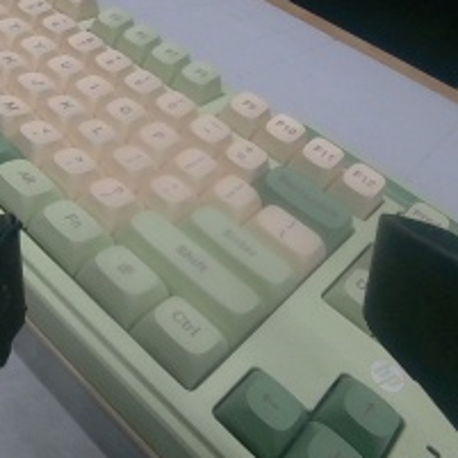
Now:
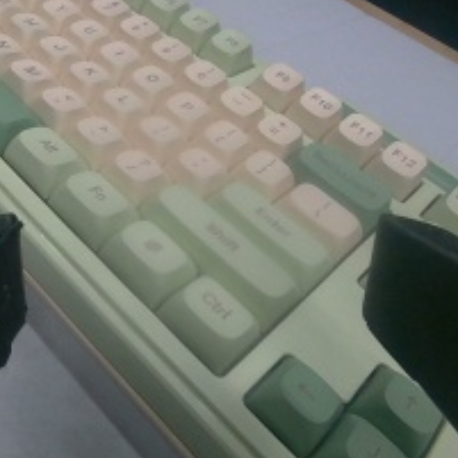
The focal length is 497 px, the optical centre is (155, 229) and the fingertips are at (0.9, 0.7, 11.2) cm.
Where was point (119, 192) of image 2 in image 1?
[94, 219]
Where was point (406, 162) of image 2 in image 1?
[366, 183]
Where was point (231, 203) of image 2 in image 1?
[200, 227]
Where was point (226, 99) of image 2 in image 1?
[196, 127]
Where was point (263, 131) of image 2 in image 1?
[230, 156]
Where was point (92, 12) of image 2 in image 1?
[68, 48]
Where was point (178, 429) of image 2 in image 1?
[153, 442]
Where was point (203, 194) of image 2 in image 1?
[174, 219]
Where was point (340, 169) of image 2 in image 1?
[304, 191]
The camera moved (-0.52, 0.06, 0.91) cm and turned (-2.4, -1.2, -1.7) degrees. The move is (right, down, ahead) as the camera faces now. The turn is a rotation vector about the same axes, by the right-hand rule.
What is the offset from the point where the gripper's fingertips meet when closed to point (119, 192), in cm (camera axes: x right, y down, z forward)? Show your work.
Same point in image 1: (94, 219)
Lens distortion: small
Corrected for the turn = (94, 219) rotated by (2.4, 1.2, 1.7) degrees = (105, 197)
Disparity in x = 105 - 119 = -14 px
Pixels from centre = 105 - 155 = -50 px
Depth = (focal length * move right - pixels from centre * move ahead) / disparity = (497 * (-0.52) - (-50) * 0.91) / (-14) = (-258.44 - (-45.5)) / (-14) = -212.94 / (-14) = 15.2 cm
Right of the camera = (x - centre x) * depth / focal length = (119 - 155) * 15.2 / 497 = -1.1 cm
Down from the camera = (y - centre y) * depth / focal length = (192 - 229) * 15.2 / 497 = -1.1 cm
Offset = (right, down, depth) - fingertips = (-1.1, -1.1, 15.2) - (0.9, 0.7, 11.2) = (-2.0, -1.8, 4.0) cm
Between the fingers? no
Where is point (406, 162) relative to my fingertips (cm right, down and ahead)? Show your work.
Same point in image 1: (366, 183)
Lens distortion: small
Corrected for the turn = (366, 183) rotated by (2.4, 1.2, 1.7) degrees = (381, 168)
Disparity in x = 381 - 406 = -25 px
Pixels from centre = 381 - 155 = 226 px
Depth = (focal length * move right - pixels from centre * move ahead) / disparity = (497 * (-0.52) - 226 * 0.91) / (-25) = (-258.44 - 205.66) / (-25) = -464.1 / (-25) = 18.6 cm
Right of the camera = (x - centre x) * depth / focal length = (406 - 155) * 18.6 / 497 = 9.4 cm
Down from the camera = (y - centre y) * depth / focal length = (162 - 229) * 18.6 / 497 = -2.5 cm
Offset = (right, down, depth) - fingertips = (9.4, -2.5, 18.6) - (0.9, 0.7, 11.2) = (8.5, -3.2, 7.4) cm
Between the fingers? no
